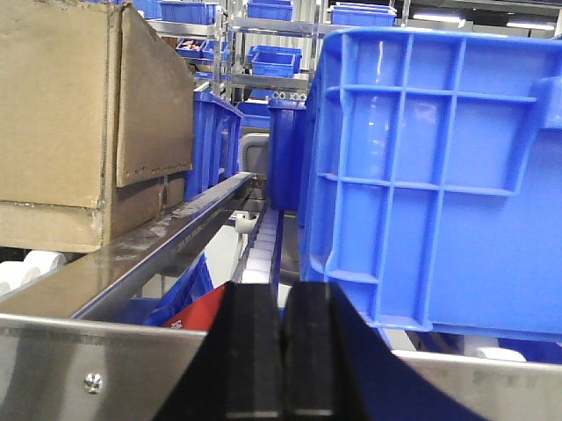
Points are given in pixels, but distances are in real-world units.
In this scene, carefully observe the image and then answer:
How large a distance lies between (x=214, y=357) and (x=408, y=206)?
19.4cm

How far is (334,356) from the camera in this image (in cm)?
8.5

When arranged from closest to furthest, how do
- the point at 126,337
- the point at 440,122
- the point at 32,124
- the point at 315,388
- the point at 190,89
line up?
the point at 315,388 → the point at 126,337 → the point at 440,122 → the point at 32,124 → the point at 190,89

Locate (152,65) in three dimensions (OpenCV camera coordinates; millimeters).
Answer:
(-119, -122, 407)

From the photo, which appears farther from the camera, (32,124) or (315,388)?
(32,124)

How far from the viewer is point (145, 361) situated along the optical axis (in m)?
0.184

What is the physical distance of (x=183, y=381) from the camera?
3.04 inches

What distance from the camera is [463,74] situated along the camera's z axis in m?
0.242

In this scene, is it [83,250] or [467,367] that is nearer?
[467,367]

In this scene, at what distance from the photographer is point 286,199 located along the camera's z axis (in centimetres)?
70.1

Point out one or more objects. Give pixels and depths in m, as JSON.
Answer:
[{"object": "bright blue plastic bin", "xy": [429, 175], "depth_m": 0.251}]

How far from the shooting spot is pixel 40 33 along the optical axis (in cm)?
31.5

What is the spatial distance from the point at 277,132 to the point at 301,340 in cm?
58.9

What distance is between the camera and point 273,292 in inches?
4.23

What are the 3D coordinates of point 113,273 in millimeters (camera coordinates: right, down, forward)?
(-106, 49, 280)

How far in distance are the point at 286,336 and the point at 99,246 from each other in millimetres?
284

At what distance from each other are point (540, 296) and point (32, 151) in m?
0.358

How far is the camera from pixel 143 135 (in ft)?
1.303
